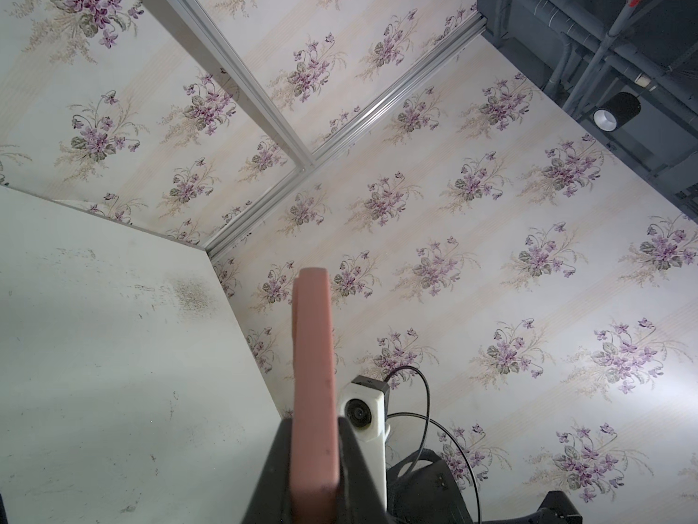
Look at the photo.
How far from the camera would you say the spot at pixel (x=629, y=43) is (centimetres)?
206.6 cm.

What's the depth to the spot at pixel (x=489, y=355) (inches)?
29.8 in.

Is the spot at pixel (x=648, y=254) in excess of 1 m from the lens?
Nope.

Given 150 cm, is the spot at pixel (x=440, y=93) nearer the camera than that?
Yep.

